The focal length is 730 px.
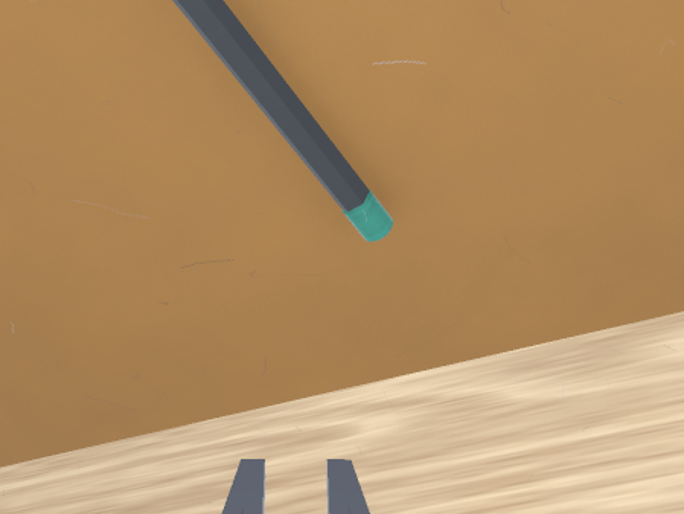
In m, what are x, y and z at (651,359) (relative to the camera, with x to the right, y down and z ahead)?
(0.129, 0.043, 0.318)

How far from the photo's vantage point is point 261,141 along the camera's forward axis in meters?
0.213

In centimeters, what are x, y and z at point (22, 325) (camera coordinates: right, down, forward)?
(-11.6, 2.5, 25.8)

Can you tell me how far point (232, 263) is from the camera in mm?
242

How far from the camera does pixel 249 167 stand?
0.219 metres

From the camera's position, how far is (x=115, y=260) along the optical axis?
24.0cm

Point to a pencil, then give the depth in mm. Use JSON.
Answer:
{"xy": [233, 46], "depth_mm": 184}

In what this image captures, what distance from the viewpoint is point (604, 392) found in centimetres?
31.2

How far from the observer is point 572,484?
287mm

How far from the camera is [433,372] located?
1.142ft

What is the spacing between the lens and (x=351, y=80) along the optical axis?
20.2cm

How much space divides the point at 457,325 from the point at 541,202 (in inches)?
2.23
